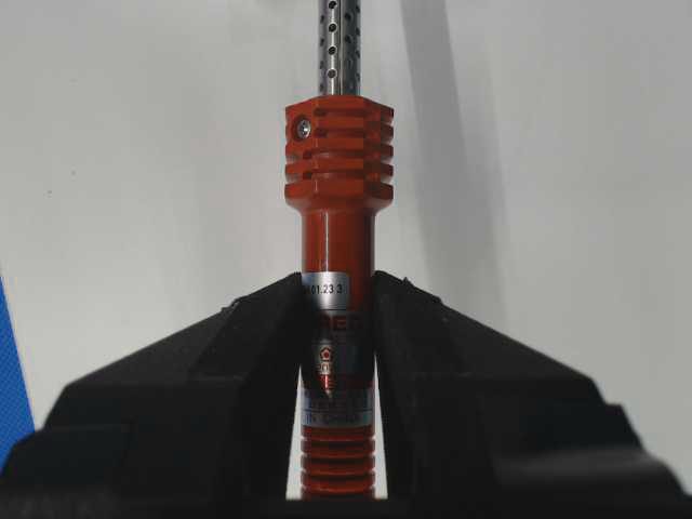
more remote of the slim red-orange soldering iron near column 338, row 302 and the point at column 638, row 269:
The point at column 638, row 269.
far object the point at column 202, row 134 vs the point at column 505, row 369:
The point at column 202, row 134.
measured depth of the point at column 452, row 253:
8.6 in.
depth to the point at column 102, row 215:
8.2 in.
